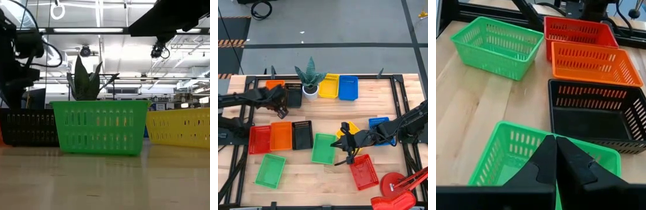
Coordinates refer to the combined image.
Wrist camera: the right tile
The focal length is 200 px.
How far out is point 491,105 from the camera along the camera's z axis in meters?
0.337

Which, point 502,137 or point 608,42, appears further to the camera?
point 608,42

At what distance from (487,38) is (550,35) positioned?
0.508ft

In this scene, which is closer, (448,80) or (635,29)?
(448,80)

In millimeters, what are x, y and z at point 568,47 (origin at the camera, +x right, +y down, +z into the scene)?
(55, -115, 406)

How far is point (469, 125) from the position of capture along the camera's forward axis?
0.304m

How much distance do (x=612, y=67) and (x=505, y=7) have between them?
372 millimetres

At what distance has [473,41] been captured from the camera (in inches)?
16.47

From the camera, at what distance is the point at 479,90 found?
35.7 centimetres

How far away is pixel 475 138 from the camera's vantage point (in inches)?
11.39

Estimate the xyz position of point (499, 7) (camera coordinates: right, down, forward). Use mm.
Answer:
(-113, -264, 553)

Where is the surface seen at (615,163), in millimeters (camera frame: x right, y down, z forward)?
(83, 65, 227)

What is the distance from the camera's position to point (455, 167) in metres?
0.255

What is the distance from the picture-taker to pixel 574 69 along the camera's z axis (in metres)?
0.436

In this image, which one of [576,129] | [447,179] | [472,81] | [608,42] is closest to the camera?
[447,179]

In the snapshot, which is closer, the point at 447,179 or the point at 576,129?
the point at 447,179

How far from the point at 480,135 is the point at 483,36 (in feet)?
0.812

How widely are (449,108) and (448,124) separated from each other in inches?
1.24

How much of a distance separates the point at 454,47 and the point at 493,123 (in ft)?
0.747

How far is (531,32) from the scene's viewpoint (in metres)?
0.415

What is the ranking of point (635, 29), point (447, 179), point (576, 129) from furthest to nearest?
point (635, 29) > point (576, 129) > point (447, 179)

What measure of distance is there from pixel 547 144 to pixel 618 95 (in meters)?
0.287

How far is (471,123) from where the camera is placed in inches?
12.04
